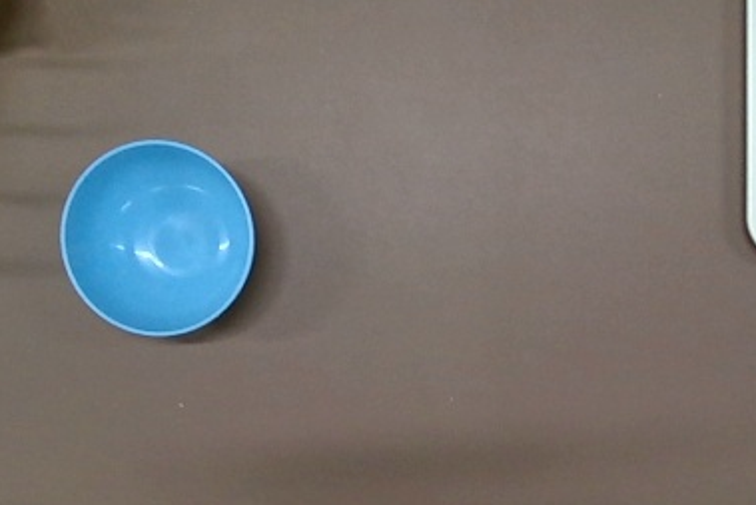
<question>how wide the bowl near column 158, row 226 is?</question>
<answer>Approximately 0.130 m.</answer>
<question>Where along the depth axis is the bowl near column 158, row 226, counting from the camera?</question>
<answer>Approximately 0.566 m.</answer>
